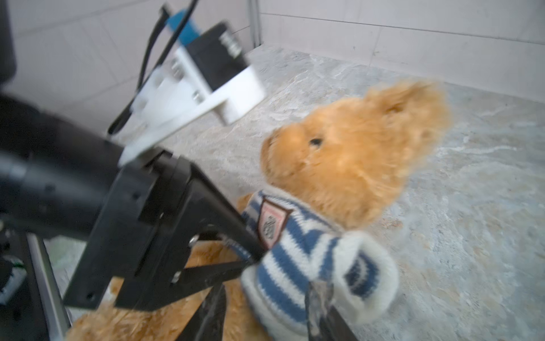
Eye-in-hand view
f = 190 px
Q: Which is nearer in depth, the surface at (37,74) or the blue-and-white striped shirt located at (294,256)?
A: The blue-and-white striped shirt located at (294,256).
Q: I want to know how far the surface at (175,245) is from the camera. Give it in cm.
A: 10 cm.
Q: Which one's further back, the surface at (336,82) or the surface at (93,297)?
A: The surface at (336,82).
